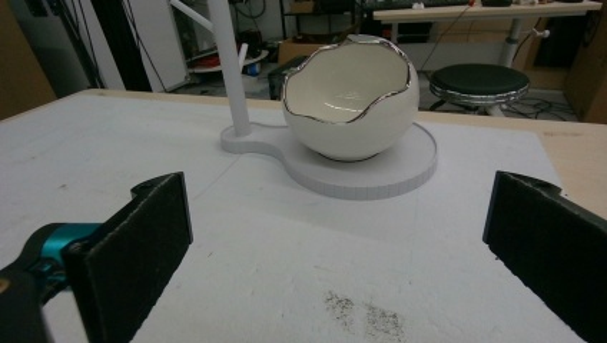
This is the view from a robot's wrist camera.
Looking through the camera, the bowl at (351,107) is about 14 inches away.
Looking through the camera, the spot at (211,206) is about 12 inches away.
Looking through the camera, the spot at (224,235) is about 10 inches away.
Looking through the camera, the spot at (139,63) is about 54 inches away.
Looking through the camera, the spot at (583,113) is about 64 inches away.
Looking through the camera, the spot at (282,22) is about 127 inches away.
